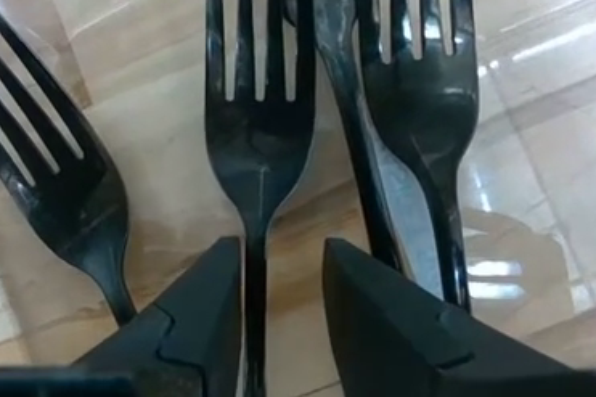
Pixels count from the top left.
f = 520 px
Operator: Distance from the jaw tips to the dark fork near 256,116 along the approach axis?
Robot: About 15 mm.
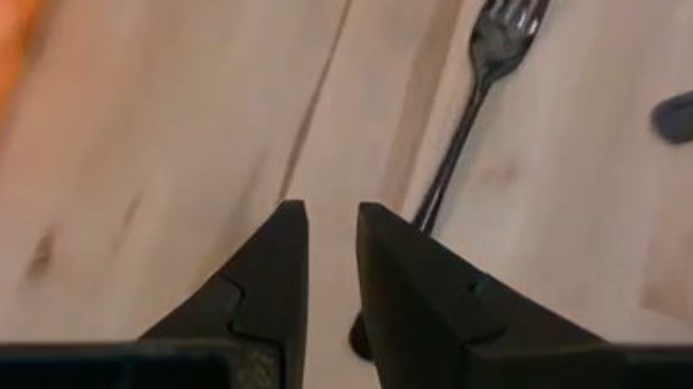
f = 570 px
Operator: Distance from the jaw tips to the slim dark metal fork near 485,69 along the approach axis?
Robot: About 124 mm.
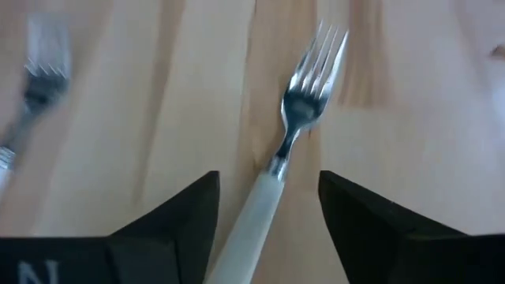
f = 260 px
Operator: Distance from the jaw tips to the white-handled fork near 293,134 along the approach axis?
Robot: About 28 mm.
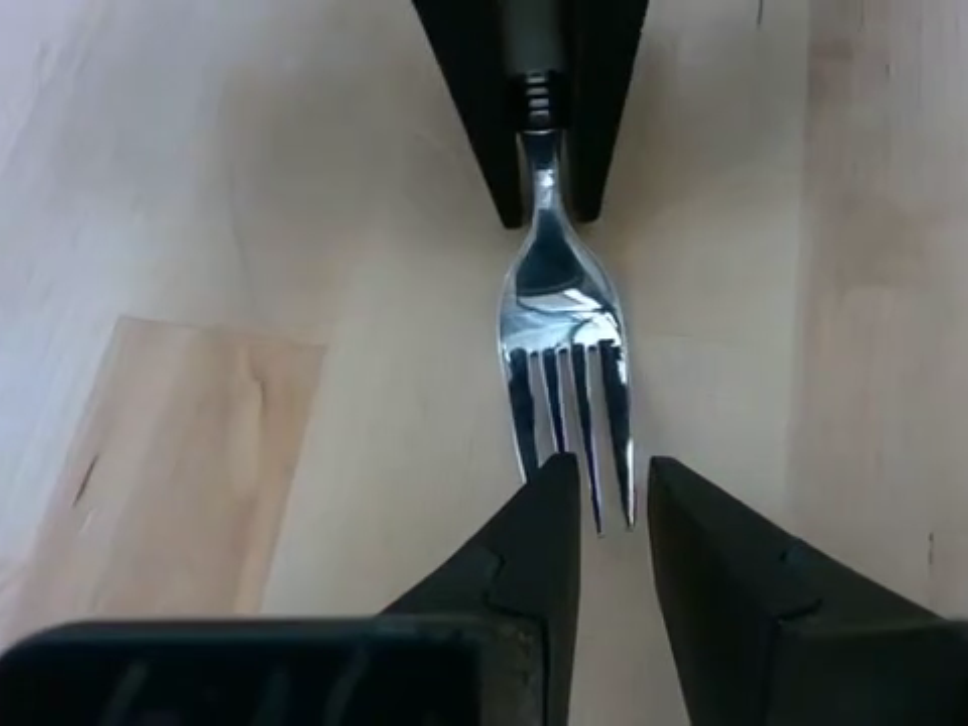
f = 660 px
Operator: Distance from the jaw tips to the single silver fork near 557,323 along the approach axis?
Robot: About 19 mm.
